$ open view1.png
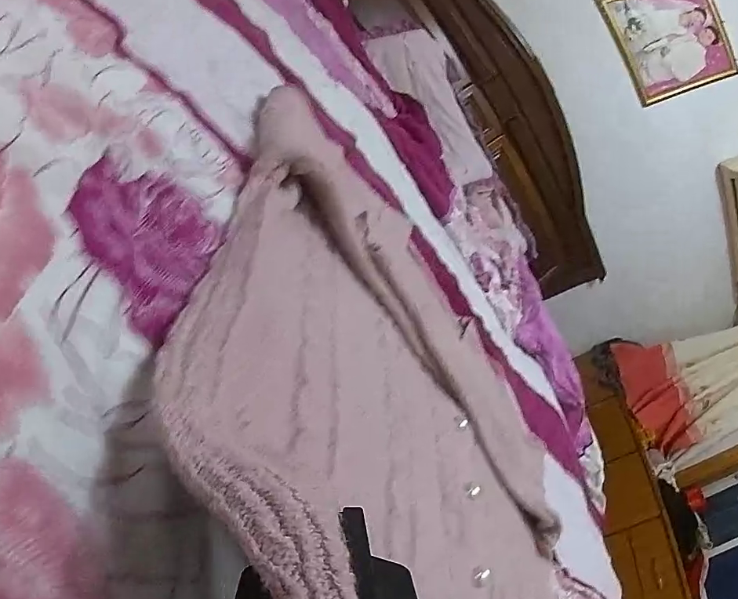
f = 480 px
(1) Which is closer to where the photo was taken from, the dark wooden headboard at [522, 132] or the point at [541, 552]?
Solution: the point at [541, 552]
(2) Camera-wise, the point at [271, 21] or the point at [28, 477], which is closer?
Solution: the point at [28, 477]
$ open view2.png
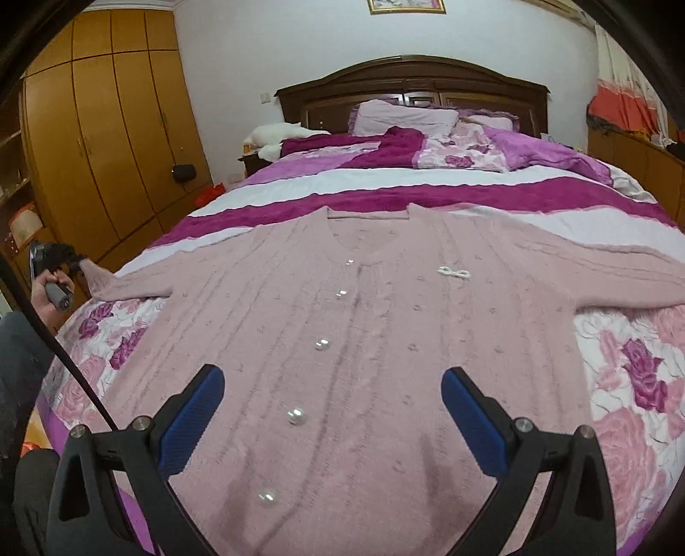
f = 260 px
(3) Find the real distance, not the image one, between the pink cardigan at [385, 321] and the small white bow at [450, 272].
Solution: 10.3 cm
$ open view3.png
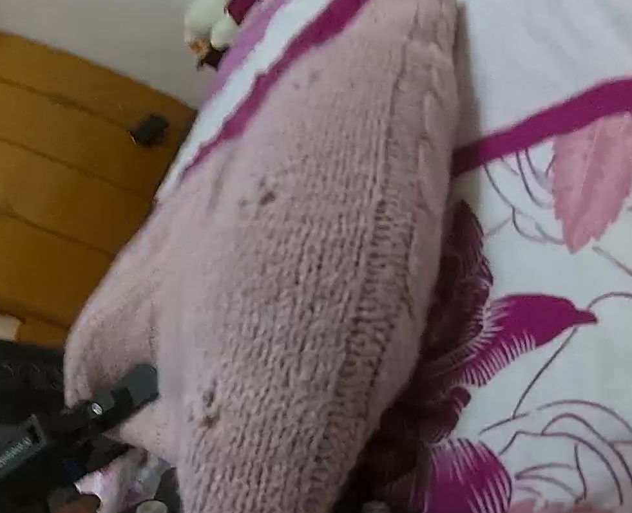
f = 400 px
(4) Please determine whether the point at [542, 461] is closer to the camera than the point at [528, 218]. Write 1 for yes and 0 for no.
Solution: 1
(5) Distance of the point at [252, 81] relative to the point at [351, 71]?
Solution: 54.1 cm
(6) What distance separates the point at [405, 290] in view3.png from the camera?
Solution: 8.4 cm
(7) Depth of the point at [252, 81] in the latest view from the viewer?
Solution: 58.4 cm
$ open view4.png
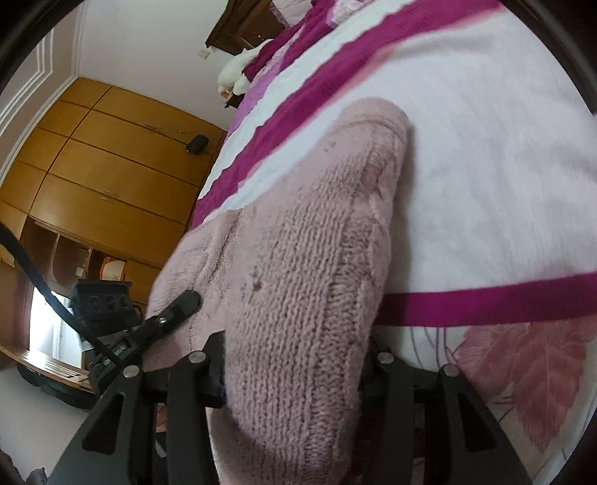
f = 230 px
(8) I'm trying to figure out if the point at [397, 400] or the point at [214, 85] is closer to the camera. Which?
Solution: the point at [397, 400]
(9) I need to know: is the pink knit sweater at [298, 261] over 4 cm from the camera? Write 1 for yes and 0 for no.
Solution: 1
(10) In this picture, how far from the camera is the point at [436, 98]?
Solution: 8.9 cm
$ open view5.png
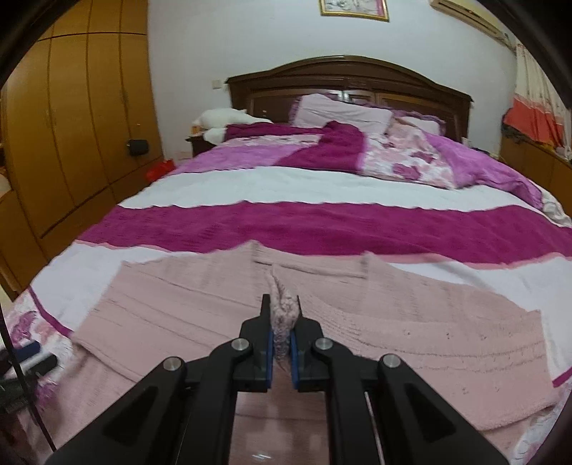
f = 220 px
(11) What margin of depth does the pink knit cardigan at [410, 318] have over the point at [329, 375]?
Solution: 11.8 cm
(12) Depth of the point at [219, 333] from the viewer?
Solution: 19.3 cm
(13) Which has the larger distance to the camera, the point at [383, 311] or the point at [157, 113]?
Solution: the point at [157, 113]
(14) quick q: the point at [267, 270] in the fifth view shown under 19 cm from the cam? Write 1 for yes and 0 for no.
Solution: 0
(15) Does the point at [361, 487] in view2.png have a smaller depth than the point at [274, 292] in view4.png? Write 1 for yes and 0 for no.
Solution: 0
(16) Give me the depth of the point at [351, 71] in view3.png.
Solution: 10.5 cm
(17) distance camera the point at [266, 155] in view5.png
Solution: 85.5 cm
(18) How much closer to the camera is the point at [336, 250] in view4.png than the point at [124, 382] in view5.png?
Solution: 6.5 cm
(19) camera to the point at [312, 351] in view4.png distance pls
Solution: 6.5 cm
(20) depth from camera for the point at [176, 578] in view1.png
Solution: 9.8 cm
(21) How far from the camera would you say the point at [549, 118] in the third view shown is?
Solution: 9.8 cm
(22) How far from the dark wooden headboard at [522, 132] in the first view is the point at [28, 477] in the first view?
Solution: 220.6 cm
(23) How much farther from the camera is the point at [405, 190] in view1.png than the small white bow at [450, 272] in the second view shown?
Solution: 51.7 cm
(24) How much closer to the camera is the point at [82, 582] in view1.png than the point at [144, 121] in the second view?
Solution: 125.4 cm
